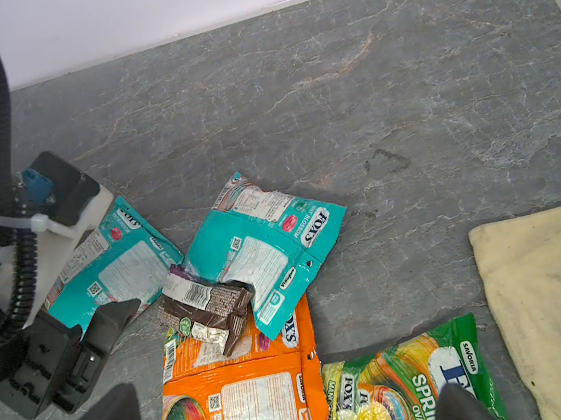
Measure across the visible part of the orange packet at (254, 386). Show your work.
Real size ~ 14.4 cm
Edges: (163, 403), (320, 375)
Size in the image = sqrt((320 - 163)**2 + (403 - 375)**2) = 159 px
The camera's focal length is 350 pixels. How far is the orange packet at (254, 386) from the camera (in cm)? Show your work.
Depth = focal length * real size / size in the image = 350 * 14.4 / 159 = 31.7 cm
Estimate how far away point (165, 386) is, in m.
0.328
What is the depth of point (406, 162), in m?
0.389
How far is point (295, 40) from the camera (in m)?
0.514
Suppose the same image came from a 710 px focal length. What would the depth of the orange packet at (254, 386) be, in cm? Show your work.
Depth = focal length * real size / size in the image = 710 * 14.4 / 159 = 64.3 cm
